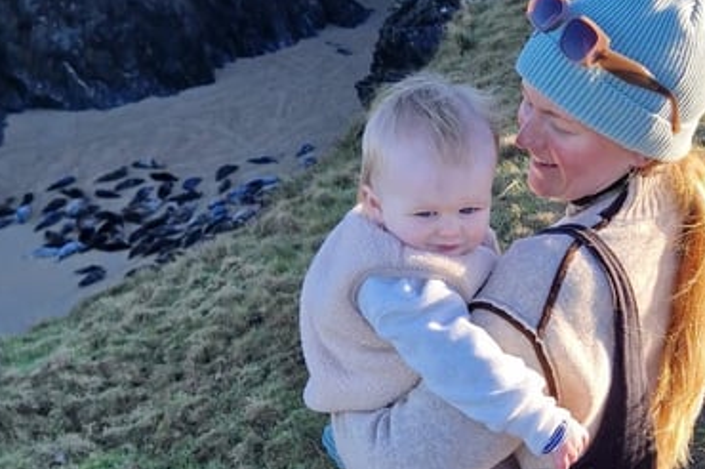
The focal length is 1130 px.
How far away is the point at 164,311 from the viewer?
10.5 m

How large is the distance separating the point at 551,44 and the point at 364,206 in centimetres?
52

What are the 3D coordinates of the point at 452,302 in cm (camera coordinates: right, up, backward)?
(19, -13, -221)

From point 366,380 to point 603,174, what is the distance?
66 centimetres

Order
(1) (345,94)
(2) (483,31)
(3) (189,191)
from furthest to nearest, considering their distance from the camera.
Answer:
(1) (345,94) → (3) (189,191) → (2) (483,31)

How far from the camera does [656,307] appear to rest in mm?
2354

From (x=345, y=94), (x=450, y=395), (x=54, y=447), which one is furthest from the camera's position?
(x=345, y=94)

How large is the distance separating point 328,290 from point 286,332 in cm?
636

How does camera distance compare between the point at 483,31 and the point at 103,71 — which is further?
the point at 103,71

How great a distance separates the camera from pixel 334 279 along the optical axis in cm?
233

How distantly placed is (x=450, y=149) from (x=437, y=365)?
1.52 feet

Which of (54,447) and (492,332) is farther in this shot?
(54,447)

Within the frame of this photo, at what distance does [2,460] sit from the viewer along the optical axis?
8159mm

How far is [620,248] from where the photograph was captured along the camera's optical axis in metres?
2.25

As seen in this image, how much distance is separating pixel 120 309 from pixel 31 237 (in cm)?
849

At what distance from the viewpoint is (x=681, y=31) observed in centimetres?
238

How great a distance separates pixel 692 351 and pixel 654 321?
0.39 feet

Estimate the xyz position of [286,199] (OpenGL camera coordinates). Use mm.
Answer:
(-838, 442, -14424)

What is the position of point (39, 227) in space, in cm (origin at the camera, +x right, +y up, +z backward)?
(-548, 12, -1967)

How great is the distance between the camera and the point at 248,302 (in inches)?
370

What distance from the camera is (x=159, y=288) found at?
1162cm

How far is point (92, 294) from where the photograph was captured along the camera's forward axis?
15.4m

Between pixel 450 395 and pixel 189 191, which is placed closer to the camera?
pixel 450 395
